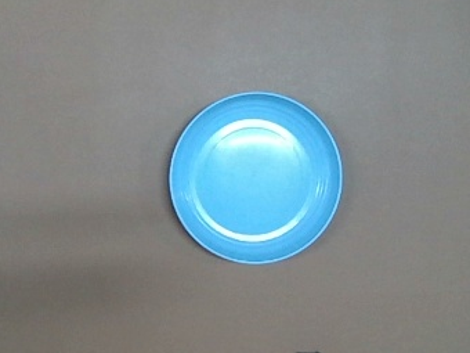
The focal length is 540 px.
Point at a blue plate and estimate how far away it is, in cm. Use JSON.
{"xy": [256, 177], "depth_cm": 63.1}
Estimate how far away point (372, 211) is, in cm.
63.6
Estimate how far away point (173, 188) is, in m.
0.61
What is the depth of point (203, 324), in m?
0.65
